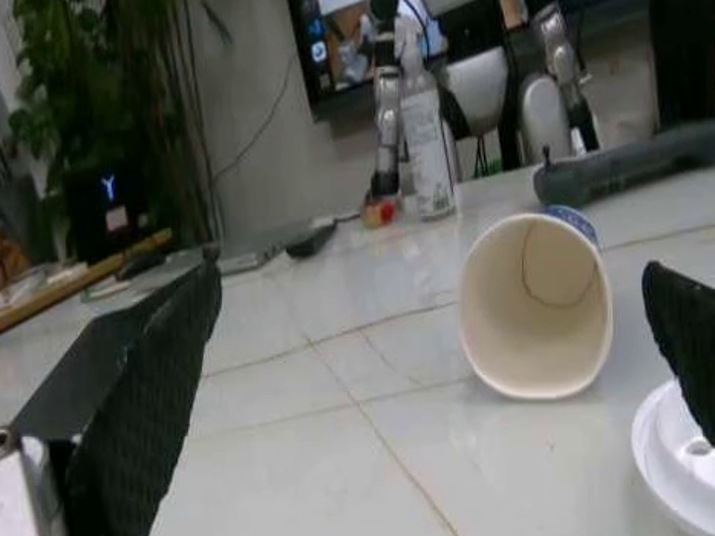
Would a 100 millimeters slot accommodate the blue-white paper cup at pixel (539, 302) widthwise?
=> yes
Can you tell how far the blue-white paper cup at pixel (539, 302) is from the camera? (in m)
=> Approximately 0.304 meters.
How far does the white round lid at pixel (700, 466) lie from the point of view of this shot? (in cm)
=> Approximately 20.2 centimeters.
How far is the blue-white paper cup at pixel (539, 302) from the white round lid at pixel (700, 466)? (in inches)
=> Straight line: 4.6 inches.
